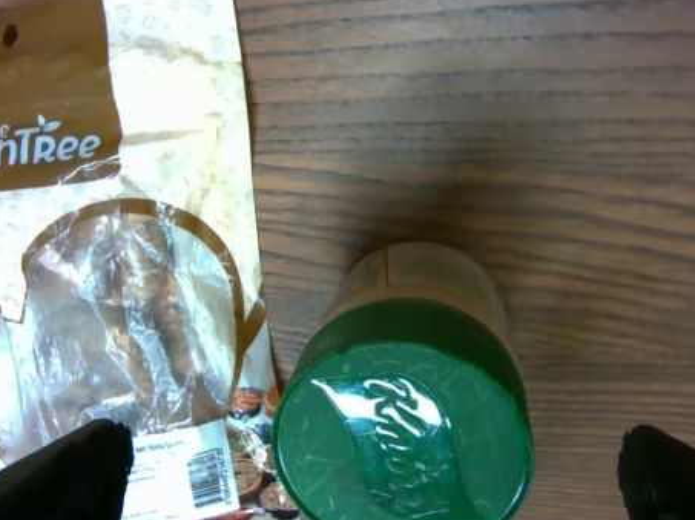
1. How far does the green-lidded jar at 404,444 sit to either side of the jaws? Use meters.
Right by 0.005 metres
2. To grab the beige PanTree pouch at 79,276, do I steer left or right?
Left
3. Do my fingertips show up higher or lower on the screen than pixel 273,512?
Higher
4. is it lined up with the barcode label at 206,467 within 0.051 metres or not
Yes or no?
No
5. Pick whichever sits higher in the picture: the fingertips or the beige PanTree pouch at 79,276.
The beige PanTree pouch at 79,276
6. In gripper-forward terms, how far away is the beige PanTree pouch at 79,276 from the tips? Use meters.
Approx. 0.092 metres
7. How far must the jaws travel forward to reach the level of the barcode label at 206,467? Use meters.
Approx. 0.079 metres
